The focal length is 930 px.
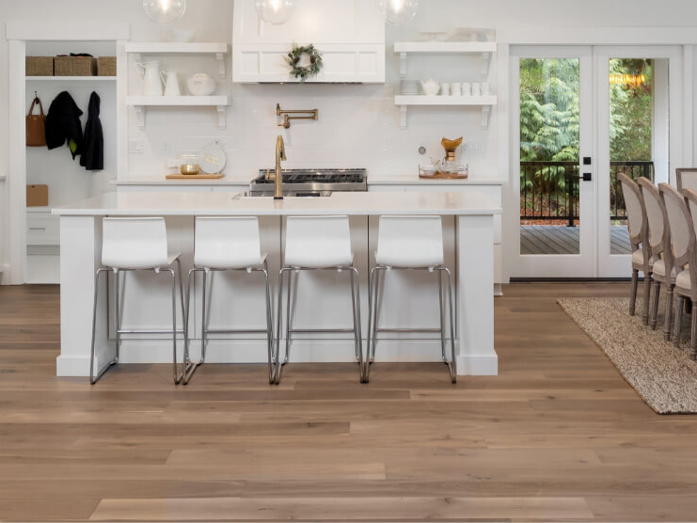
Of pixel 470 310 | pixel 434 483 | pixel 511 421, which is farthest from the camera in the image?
pixel 470 310

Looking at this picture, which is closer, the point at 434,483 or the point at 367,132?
the point at 434,483

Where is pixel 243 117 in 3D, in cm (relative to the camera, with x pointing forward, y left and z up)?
(750, 85, 117)

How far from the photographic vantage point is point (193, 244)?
195 inches

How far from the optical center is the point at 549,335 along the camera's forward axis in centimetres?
561

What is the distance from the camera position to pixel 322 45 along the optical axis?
6977mm

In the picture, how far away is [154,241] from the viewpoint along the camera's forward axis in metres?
4.49

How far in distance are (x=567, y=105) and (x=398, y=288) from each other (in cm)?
341

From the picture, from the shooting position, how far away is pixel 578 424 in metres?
3.86

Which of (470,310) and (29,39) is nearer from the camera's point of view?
(470,310)

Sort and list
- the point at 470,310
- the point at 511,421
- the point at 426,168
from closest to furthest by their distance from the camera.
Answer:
the point at 511,421 < the point at 470,310 < the point at 426,168

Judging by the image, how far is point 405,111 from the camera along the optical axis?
7.41 meters

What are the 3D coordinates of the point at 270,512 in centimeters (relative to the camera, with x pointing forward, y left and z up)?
(298, 25, -80)

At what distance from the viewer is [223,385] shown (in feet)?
14.8

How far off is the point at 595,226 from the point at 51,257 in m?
5.08

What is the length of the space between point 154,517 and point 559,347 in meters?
2.99

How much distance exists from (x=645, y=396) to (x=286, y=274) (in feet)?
6.27

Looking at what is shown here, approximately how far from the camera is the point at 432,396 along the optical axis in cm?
431

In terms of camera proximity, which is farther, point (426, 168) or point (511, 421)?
point (426, 168)

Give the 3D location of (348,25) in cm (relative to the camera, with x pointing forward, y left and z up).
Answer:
(698, 0, 177)

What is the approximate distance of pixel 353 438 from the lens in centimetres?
369

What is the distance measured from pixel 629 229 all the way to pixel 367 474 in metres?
3.25

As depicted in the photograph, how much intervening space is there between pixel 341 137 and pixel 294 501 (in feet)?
15.8
